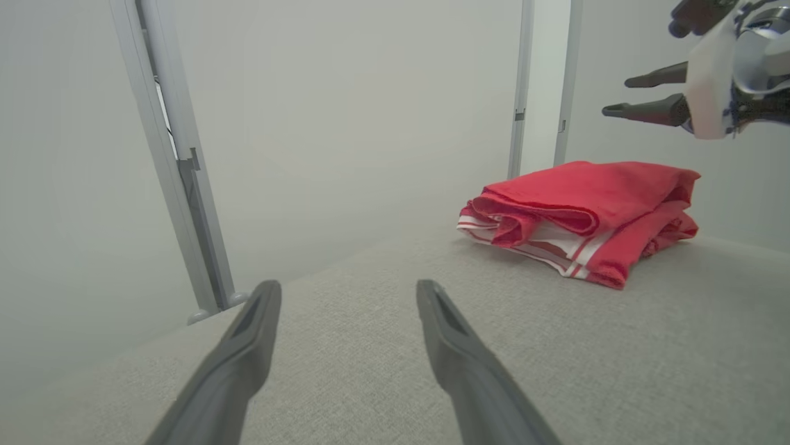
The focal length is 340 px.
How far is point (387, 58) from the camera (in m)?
0.699
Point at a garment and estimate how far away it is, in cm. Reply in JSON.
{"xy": [587, 216], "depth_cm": 29.2}
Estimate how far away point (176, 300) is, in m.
0.550
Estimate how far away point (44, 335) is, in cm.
44.2
